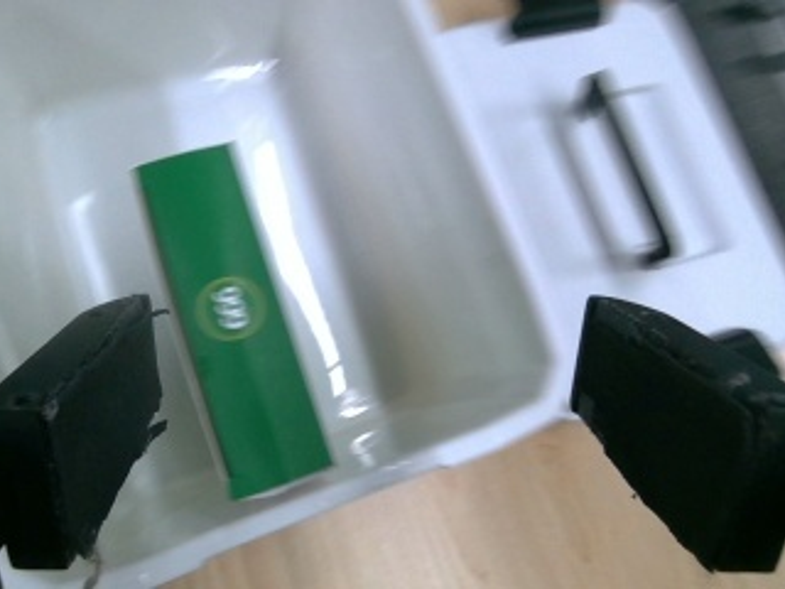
Question: Actual length of the green box, please. Give it in cm.
Answer: ~8.4 centimeters.

Question: Not the length, the width: how wide is the green box? Give it in cm.
Answer: ~2.3 centimeters.

